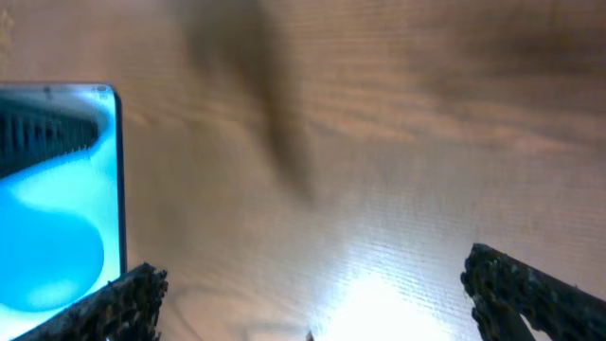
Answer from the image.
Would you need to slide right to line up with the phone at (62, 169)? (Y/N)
N
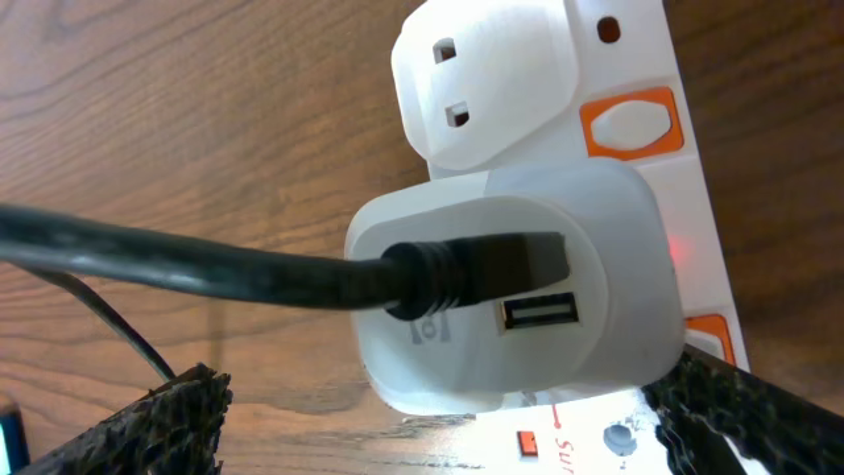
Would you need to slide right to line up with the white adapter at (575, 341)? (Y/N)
Y
